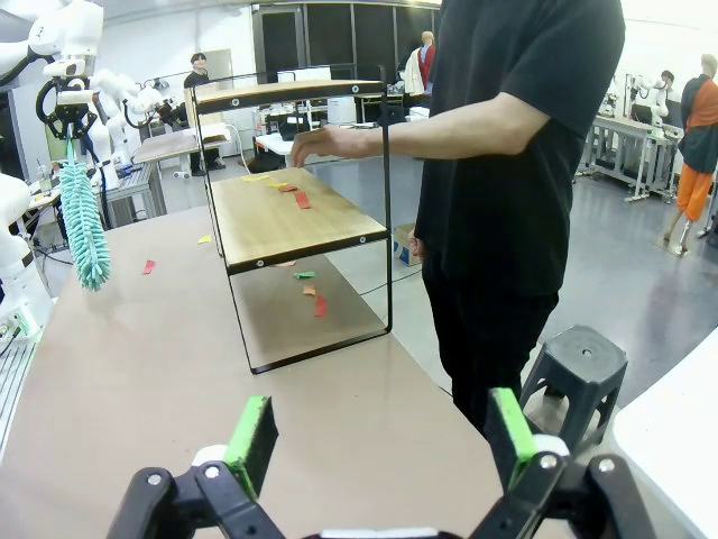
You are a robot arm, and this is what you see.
### How far into the scene is the spot at pixel column 661, row 149, counting from the camera in inches? Round it. Digits only.
128

### How far into the scene is the spot at pixel column 248, row 310, counting from the camera in inches? Round it. Digits only.
26

### How far into the scene is the teal fluffy duster seen at column 84, row 230, counting from the camera in inches? Round it. Digits only.
25

### How far into the scene is the black stool seen at column 583, row 359, counting from the camera in inches? Round it. Digits only.
42

### How far into the scene is the shelf seen at column 294, row 225, counting from the camera in inches? Round it. Digits only.
21

### How far into the scene is the spot at pixel column 53, row 243, counting from the camera in inches? Round it. Digits only.
81

